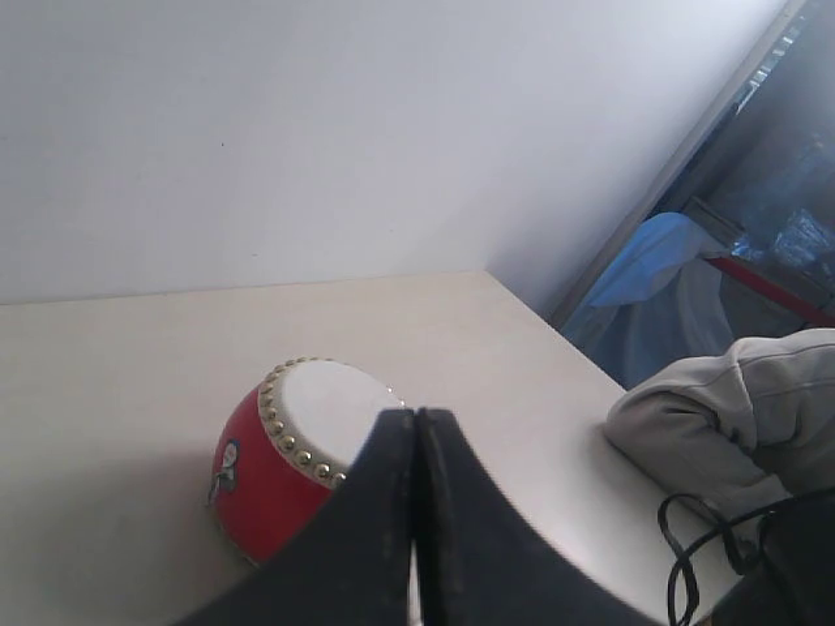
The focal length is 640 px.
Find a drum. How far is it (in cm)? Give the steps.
Pixel: (294, 437)
Endpoints: (220, 523), (356, 369)
Span in the image = √((356 - 220)² + (523 - 369)²) = 205 px
True span ≈ 13.6 cm
Depth = focal length · true span / span in the image = 640 · 13.6 / 205 = 42.5 cm
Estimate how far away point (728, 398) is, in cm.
71.1
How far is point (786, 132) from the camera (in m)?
2.72
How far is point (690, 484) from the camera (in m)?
0.74
